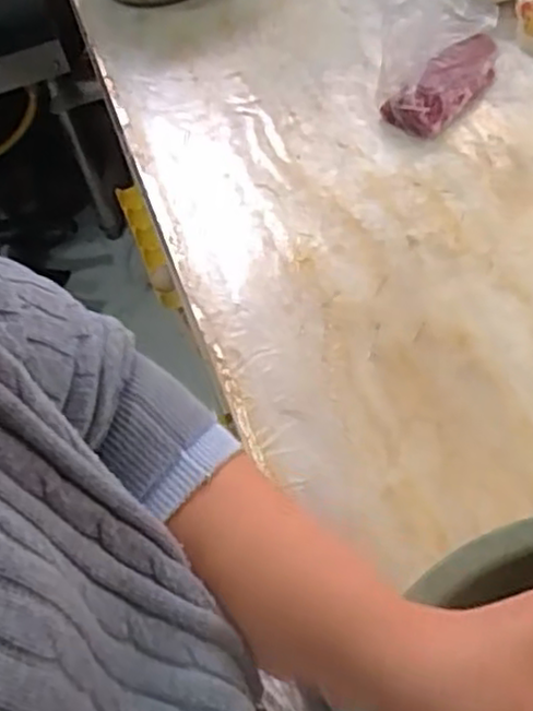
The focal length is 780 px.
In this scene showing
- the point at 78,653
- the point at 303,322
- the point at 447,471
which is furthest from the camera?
the point at 303,322

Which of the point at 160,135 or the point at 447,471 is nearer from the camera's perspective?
the point at 447,471

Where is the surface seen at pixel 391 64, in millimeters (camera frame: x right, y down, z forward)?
(129, -300, 782)

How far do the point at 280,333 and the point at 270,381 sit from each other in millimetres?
46

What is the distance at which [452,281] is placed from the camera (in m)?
0.66

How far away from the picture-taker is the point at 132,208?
131.8 centimetres

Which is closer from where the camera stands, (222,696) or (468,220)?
(222,696)

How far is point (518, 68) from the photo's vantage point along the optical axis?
0.79 meters

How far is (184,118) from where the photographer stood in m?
0.81

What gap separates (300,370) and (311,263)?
0.357ft

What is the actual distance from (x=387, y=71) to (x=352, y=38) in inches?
3.83

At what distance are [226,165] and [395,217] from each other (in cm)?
18.3

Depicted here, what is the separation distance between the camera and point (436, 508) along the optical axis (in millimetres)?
563

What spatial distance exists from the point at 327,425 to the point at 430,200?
24.7cm

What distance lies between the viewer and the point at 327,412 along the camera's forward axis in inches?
24.11

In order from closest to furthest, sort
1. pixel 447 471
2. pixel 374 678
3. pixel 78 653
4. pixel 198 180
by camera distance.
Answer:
pixel 78 653, pixel 374 678, pixel 447 471, pixel 198 180

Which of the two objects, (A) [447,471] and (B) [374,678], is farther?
(A) [447,471]

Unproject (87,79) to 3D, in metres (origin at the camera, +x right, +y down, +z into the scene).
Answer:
(-0.299, -0.465, 1.290)

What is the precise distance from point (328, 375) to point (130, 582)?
0.35 metres

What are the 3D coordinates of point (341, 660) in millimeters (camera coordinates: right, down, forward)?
(31, 124, 326)

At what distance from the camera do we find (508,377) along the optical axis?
0.61 meters

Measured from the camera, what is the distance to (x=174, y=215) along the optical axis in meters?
0.74

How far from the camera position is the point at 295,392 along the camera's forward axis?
623mm
